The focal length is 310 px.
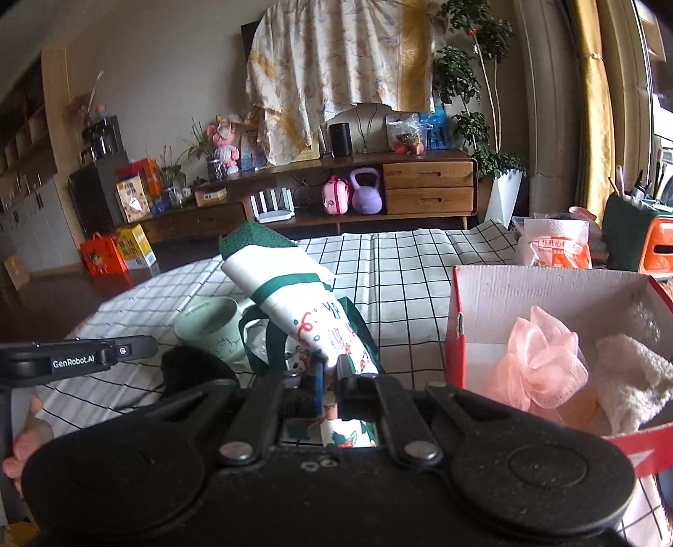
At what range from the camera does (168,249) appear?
2149 mm

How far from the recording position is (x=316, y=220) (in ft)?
5.938

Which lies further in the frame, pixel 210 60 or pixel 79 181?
pixel 79 181

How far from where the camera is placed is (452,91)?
1385 mm

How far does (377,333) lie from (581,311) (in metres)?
0.267

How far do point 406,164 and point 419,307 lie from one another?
132.6 centimetres

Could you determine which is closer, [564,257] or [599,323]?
[599,323]

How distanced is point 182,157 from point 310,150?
3.342 feet

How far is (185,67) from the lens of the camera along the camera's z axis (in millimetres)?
1649

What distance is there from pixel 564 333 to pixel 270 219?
1.838 m

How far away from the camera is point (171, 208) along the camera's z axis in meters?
1.969

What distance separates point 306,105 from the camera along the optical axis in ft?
5.366

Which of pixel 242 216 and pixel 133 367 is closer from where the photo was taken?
pixel 133 367

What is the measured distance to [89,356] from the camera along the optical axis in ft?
0.455

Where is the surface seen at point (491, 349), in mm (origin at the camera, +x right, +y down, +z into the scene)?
(195, 76, 341)

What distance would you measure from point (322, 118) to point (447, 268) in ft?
4.873

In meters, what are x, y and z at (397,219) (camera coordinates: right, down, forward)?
(0.404, -0.410, 1.847)

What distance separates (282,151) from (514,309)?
181.7cm

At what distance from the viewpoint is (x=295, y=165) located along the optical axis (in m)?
1.800

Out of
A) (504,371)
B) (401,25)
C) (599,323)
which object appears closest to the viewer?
(504,371)

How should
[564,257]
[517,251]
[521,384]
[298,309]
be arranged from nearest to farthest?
[298,309], [521,384], [564,257], [517,251]

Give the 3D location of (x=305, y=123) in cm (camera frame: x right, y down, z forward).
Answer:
(-15.1, -96.3, 167.4)

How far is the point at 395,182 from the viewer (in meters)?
1.600
